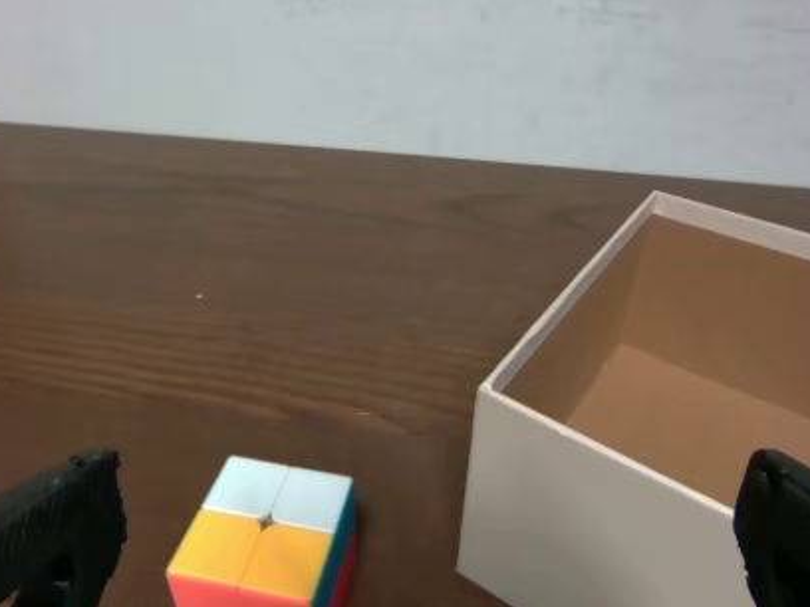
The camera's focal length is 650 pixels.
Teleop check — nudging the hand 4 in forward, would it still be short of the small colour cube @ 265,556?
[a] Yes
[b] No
b
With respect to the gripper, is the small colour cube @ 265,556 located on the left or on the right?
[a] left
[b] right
a
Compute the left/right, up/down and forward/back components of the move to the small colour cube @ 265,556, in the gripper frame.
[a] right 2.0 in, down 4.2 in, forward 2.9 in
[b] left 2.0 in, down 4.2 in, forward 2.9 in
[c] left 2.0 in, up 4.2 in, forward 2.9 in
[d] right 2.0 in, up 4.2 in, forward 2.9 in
b
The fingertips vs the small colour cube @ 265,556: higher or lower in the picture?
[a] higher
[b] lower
a
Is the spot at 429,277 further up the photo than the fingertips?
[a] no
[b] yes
b
